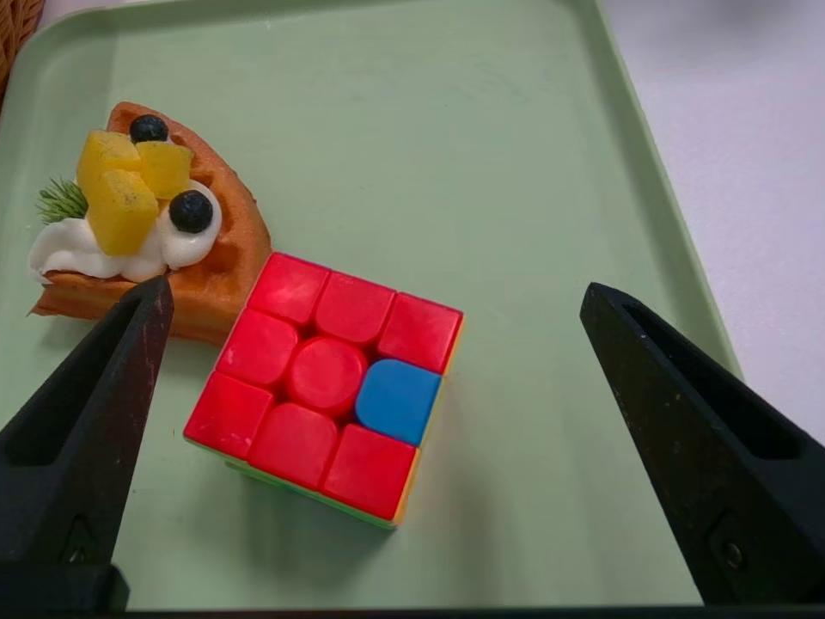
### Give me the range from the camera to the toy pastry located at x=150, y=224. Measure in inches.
About 6.7 in.

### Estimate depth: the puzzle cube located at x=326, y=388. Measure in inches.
About 5.4 in.

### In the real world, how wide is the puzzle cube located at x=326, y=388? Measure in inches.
About 2.2 in.

